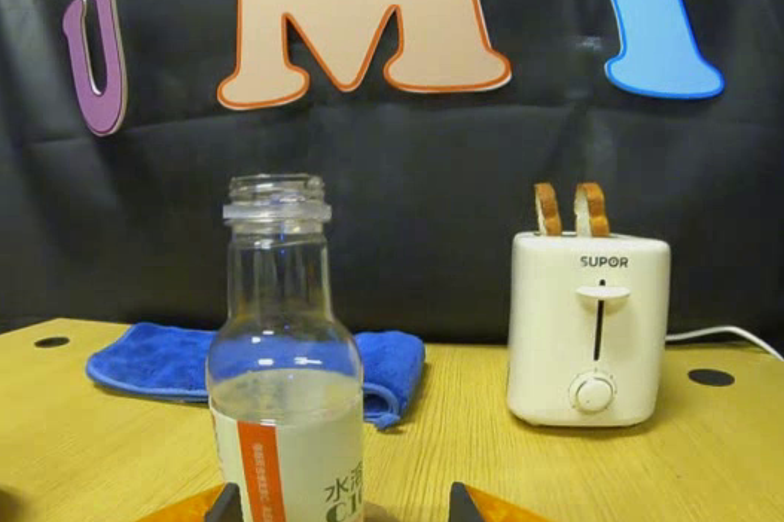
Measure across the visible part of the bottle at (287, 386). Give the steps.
Real size ≈ 5.7 cm
Endpoints: (209, 402), (363, 371)
Size in pixels = √((363 - 209)² + (402 - 371)²) = 157 px
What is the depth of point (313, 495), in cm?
15.9
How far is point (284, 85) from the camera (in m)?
0.569
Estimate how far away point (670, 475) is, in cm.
24.3
